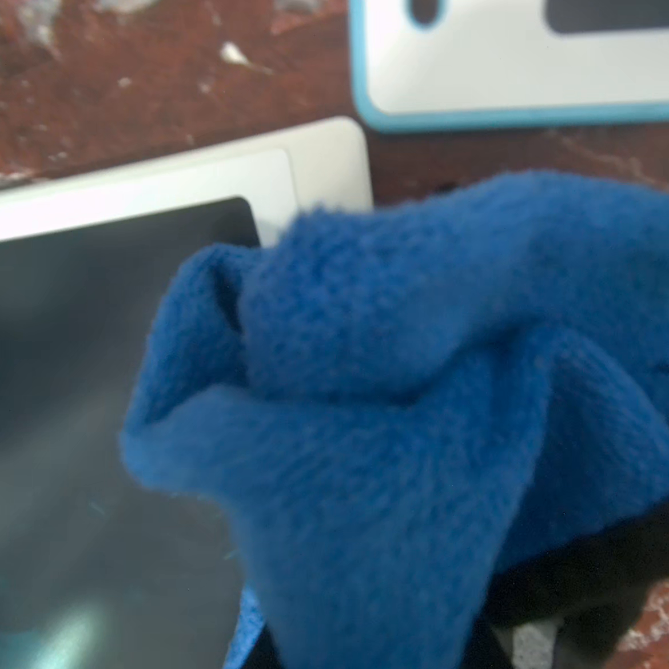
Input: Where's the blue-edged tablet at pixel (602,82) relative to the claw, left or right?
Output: right
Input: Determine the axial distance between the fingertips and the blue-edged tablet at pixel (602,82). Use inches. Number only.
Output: 0.4
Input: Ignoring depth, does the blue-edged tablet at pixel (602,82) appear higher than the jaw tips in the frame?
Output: yes
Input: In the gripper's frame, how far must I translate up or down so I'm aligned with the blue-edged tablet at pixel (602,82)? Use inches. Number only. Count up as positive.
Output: 3.7
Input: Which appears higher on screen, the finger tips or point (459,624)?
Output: the finger tips
